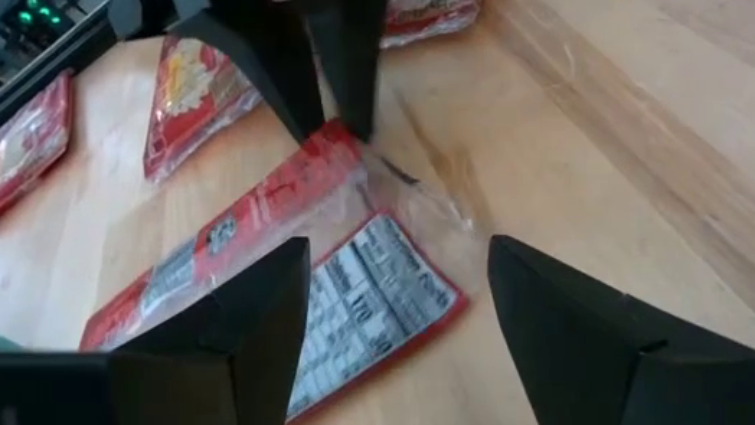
Measure the gap from the fingertips to the popcorn bag near x=399, y=252. Use centimetres. Just the number.

5.3

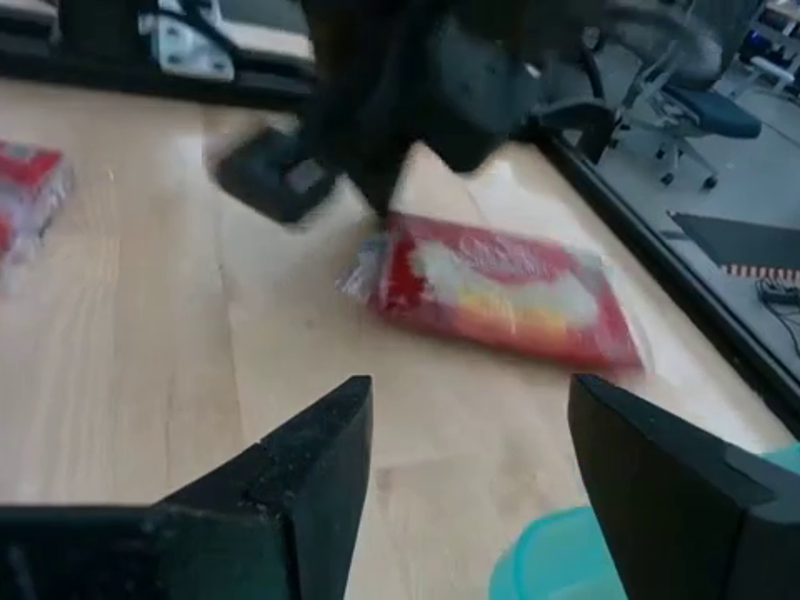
Measure the gap from the fingertips to the popcorn bag near x=505, y=290. Use centimetres. Just the number.

18.7

